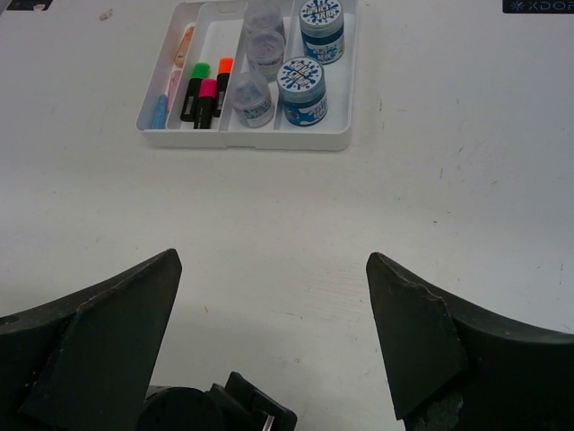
### Is the tray at (269, 142) right of the gripper or left of it?
From the hand's current position, the tray at (269, 142) is to the left.

### The tray at (269, 142) — how far ahead of the fingertips along the approach axis (mm)?
Only counting the approach direction, the tray at (269, 142) is forward of the fingertip plane by 315 mm.

